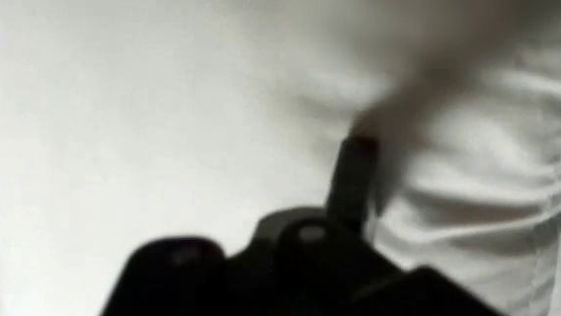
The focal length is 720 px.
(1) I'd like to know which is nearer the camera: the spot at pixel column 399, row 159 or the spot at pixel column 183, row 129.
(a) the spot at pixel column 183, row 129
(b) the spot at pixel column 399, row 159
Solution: b
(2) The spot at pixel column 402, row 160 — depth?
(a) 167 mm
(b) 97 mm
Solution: a
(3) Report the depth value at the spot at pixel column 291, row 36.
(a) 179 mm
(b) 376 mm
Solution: a
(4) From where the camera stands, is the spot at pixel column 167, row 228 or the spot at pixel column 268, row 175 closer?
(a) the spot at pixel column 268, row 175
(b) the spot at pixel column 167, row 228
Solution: a
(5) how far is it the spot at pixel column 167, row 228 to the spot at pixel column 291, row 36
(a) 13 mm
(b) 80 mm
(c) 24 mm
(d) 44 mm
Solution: b
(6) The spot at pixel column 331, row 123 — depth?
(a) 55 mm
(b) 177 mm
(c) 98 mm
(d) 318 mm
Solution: b
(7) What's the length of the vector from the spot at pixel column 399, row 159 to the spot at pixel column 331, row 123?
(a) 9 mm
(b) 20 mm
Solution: b
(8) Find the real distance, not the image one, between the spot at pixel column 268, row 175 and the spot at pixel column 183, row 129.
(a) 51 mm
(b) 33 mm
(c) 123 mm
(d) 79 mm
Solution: b
